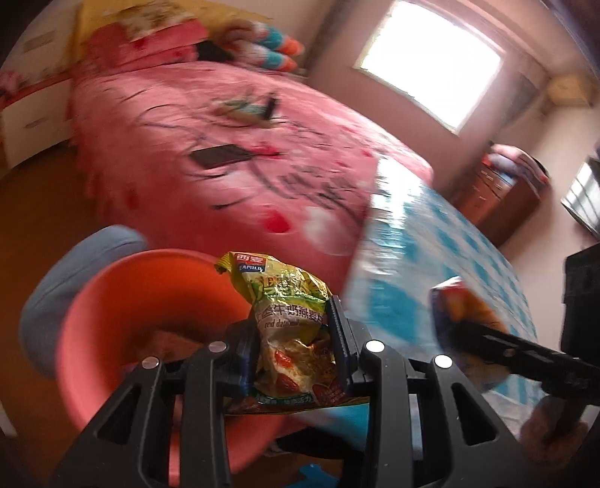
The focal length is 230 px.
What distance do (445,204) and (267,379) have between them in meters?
0.60

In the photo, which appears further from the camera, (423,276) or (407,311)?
(423,276)

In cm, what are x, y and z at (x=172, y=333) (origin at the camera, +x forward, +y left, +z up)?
(29.8, 19.0, -13.5)

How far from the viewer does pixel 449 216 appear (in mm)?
450

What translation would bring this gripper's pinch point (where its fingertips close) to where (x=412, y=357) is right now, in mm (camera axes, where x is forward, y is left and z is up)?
(23, -94, -57)

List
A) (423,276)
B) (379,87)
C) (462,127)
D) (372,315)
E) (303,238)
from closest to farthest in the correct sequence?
1. (372,315)
2. (423,276)
3. (303,238)
4. (462,127)
5. (379,87)

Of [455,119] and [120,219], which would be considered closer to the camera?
[120,219]

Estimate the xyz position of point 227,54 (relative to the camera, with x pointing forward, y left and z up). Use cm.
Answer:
(126.3, 53.6, 146.8)

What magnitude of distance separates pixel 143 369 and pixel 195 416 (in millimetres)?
32

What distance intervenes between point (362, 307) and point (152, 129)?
1.747 feet

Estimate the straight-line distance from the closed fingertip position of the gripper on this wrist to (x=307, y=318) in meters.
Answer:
0.04

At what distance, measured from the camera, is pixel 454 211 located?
1.654 ft

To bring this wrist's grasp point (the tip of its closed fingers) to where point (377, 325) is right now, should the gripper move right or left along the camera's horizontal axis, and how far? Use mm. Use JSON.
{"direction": "right", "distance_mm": 65}

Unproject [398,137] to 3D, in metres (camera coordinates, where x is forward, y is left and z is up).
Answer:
(2.287, -1.186, 1.260)

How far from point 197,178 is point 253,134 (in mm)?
273

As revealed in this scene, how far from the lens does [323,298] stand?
0.11 m

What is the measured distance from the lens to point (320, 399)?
73 millimetres

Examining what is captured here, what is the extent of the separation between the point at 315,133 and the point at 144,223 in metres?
0.61

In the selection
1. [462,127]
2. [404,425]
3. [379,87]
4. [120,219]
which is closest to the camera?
[404,425]

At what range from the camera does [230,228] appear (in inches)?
11.88

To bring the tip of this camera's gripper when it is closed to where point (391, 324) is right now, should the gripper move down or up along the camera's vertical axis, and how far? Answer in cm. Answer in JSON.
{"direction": "down", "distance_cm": 3.1}

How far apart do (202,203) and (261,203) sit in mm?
91

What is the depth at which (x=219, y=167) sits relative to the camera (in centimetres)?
38.4

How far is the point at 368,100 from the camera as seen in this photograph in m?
2.24

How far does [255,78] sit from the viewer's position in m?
1.13

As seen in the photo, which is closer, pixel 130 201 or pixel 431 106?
pixel 130 201

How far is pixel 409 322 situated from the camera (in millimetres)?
179
